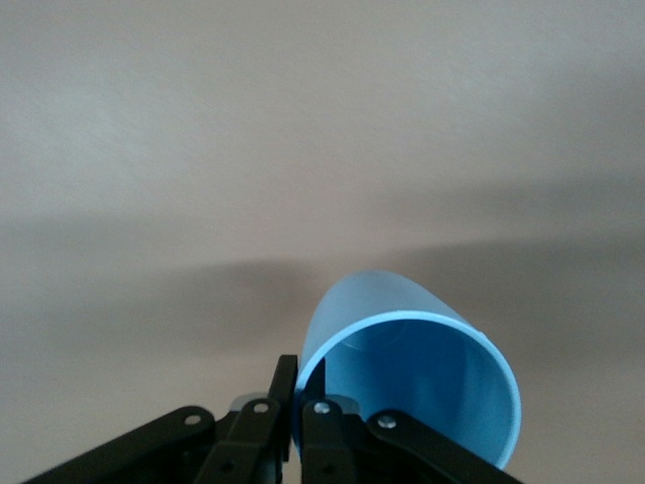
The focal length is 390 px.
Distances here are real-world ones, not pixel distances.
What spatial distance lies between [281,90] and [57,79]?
0.569ft

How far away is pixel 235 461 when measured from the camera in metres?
0.090

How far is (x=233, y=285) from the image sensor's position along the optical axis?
0.343 m

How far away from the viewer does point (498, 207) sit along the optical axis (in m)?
0.338

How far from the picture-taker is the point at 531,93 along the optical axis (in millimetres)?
317

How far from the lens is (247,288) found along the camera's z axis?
0.345 metres

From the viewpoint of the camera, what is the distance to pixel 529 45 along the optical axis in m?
0.309

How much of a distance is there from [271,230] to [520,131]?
0.225 metres

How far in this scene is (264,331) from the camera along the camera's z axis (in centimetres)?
35.4

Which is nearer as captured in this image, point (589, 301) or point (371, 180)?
point (371, 180)

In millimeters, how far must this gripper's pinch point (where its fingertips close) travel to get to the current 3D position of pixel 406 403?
59

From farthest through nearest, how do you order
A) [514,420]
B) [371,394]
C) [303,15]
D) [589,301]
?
[589,301]
[303,15]
[371,394]
[514,420]

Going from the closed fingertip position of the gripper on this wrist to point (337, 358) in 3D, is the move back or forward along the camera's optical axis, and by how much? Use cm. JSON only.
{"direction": "forward", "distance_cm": 6.8}

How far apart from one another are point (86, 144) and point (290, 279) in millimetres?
199

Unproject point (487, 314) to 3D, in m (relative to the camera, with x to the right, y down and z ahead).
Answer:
(0.149, 0.062, 0.359)

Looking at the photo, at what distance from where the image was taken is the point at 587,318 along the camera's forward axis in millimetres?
362

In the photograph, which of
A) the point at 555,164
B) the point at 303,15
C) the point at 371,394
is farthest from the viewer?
the point at 555,164

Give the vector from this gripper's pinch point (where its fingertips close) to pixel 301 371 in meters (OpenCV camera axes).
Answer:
(0.002, -0.020, -0.032)

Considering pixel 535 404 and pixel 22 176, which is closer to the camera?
pixel 22 176

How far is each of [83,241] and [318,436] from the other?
30.8cm

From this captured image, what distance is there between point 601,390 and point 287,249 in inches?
13.24

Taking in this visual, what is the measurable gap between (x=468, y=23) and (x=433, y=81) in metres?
0.050

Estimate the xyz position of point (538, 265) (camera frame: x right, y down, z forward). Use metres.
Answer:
(0.192, 0.017, 0.350)

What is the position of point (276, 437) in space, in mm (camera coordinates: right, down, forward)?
(-14, 56, 113)

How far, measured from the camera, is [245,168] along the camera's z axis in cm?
32.2

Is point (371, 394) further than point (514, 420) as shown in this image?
Yes

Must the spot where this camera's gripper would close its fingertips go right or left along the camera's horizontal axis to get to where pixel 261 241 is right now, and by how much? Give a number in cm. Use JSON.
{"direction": "left", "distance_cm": 4.5}
